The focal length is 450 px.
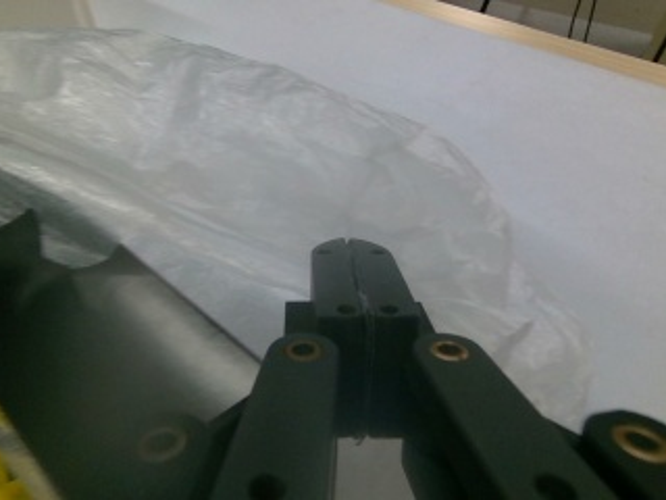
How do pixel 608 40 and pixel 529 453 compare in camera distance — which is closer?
pixel 529 453

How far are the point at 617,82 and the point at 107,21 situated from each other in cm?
37.5

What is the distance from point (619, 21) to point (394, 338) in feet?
4.912

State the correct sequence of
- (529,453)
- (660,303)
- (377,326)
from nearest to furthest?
(529,453)
(377,326)
(660,303)

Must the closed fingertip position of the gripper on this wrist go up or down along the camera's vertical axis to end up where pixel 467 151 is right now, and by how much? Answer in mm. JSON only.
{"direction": "up", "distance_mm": 58}

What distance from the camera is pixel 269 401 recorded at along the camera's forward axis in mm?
59

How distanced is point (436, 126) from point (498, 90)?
53mm

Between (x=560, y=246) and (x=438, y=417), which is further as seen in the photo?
(x=560, y=246)

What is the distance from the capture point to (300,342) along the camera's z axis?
7.2 cm

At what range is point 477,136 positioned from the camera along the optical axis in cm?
24.9

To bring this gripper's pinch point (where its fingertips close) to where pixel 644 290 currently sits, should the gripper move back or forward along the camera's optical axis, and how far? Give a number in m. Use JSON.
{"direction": "forward", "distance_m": 0.072}

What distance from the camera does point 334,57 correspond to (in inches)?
12.09

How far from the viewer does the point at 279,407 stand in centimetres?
5.8

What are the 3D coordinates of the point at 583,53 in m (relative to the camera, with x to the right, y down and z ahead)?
(0.164, -0.129, 0.304)

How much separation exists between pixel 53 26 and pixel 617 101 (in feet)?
1.167

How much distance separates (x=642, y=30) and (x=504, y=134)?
50.88 inches

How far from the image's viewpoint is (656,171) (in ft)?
0.745

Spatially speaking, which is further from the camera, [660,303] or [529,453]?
[660,303]

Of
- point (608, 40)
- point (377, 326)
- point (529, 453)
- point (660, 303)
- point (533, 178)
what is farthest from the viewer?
point (608, 40)

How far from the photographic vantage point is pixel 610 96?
10.58 inches

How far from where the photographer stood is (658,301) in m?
0.181

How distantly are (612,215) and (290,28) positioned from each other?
253 mm

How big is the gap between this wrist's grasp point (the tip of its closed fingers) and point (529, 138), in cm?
18.1

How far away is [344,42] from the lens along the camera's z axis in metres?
0.319

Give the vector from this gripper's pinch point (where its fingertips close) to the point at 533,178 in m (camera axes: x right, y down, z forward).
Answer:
(0.096, -0.042, 0.115)

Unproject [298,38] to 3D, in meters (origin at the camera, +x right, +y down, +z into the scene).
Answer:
(-0.025, -0.153, 0.325)

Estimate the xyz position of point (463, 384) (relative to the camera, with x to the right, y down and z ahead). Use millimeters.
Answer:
(18, 19, 64)
